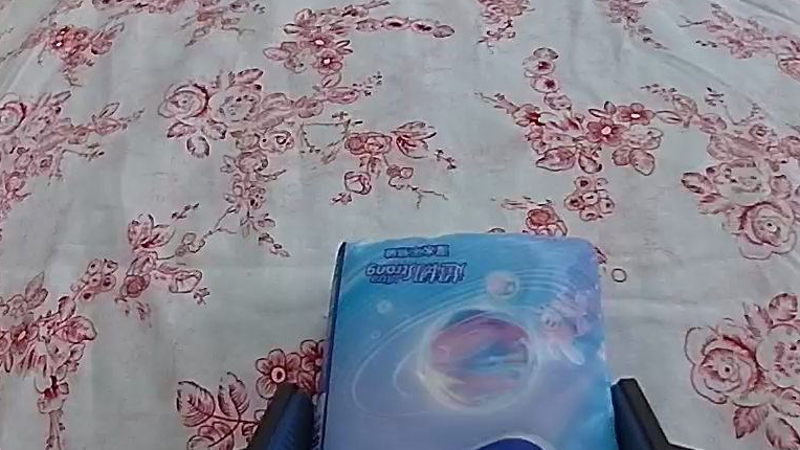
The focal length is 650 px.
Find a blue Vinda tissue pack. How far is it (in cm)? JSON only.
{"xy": [469, 426], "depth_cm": 10.2}
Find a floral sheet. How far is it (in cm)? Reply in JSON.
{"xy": [359, 60], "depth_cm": 19.8}
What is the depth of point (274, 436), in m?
0.10
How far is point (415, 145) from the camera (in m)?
0.17
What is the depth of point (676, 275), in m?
0.15
